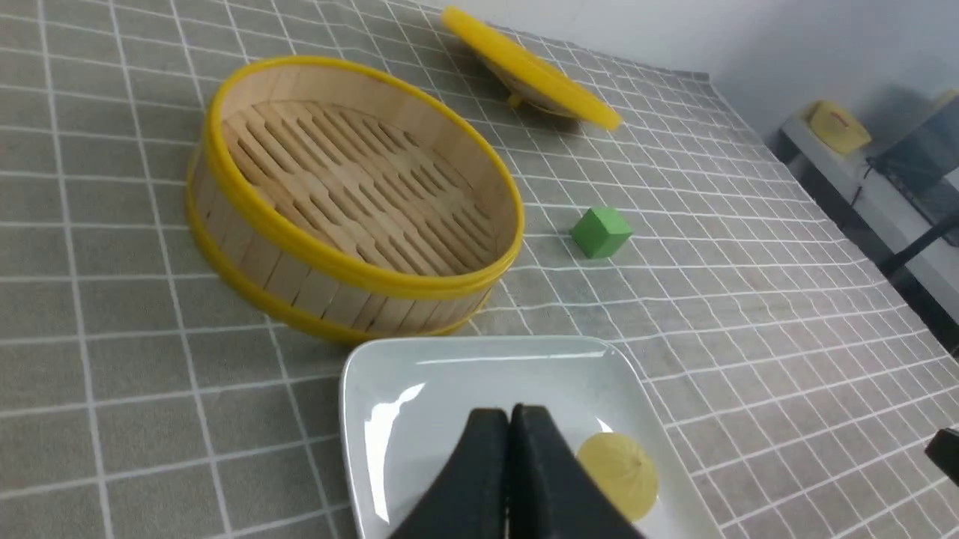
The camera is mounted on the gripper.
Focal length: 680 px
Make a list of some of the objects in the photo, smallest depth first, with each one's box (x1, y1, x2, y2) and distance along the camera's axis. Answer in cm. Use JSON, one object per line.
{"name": "round yellow slice", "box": [577, 433, 658, 522], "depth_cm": 40.1}
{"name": "white tray", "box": [340, 337, 721, 539], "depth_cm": 40.7}
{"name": "bamboo steamer basket", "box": [187, 56, 524, 342], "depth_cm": 47.1}
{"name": "green block", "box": [571, 207, 632, 259], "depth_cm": 59.7}

